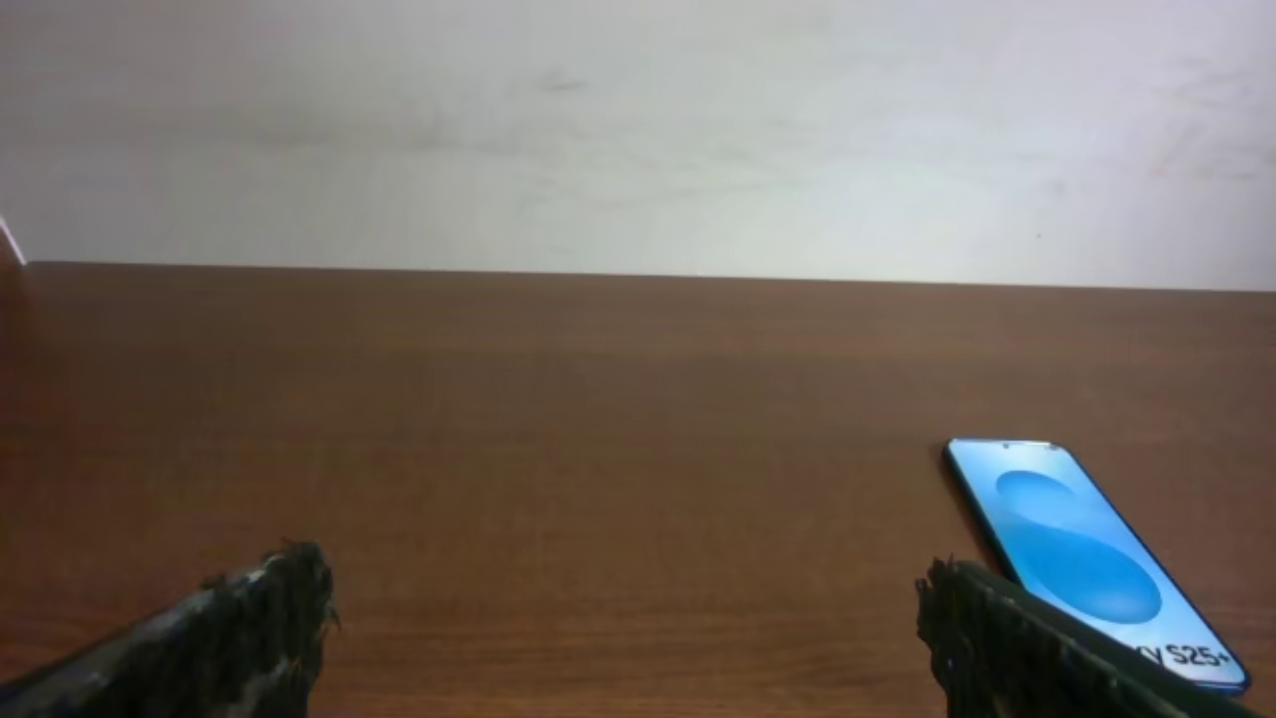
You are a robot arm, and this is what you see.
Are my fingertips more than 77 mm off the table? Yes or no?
yes
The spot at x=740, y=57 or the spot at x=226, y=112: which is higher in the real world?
spot at x=740, y=57
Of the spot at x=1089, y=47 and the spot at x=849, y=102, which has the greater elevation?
spot at x=1089, y=47
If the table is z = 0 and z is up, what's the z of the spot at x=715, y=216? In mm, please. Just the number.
58
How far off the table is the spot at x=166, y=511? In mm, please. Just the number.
0
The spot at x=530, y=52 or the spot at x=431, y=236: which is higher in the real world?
spot at x=530, y=52
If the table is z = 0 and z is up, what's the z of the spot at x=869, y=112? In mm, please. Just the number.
156
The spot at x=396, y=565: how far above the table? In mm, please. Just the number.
0
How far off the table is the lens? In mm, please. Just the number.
246
